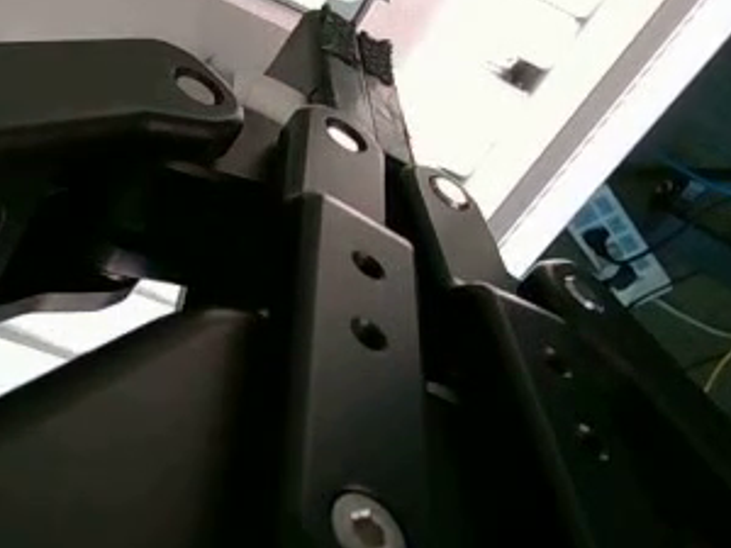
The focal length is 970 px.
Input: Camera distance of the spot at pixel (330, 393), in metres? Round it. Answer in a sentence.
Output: The distance between the lens and the spot at pixel (330, 393) is 0.08 m.
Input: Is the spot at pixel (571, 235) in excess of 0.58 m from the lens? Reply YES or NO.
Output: YES
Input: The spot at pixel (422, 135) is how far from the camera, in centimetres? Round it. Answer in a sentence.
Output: The spot at pixel (422, 135) has a depth from the camera of 28 cm.
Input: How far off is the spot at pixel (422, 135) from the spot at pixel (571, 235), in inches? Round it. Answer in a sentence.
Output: The actual distance between the spot at pixel (571, 235) and the spot at pixel (422, 135) is close to 44 in.
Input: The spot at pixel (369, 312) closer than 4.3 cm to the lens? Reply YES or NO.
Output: NO
